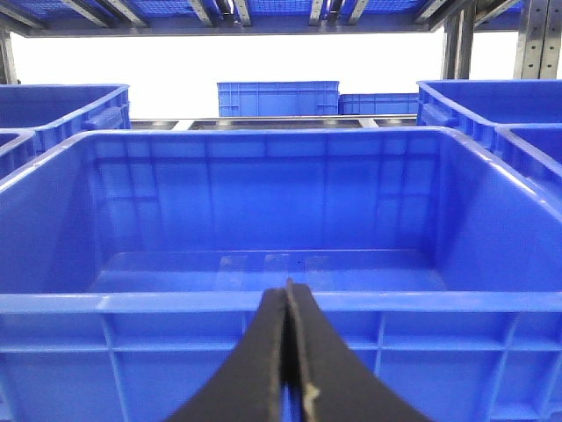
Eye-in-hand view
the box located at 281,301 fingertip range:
17 millimetres
